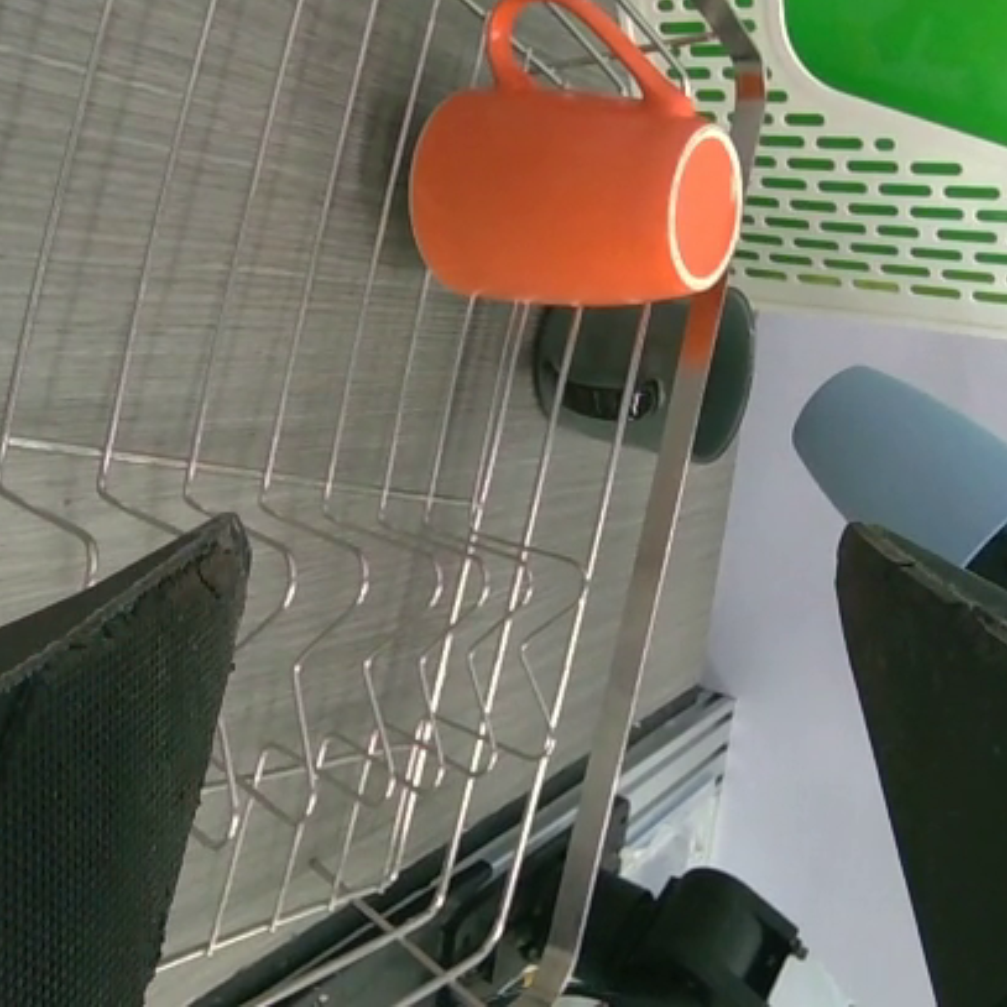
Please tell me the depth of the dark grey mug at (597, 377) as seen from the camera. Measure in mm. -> About 448 mm.
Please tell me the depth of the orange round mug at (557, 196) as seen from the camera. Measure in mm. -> About 326 mm.
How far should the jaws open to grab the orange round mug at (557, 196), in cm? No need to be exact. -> About 11 cm.
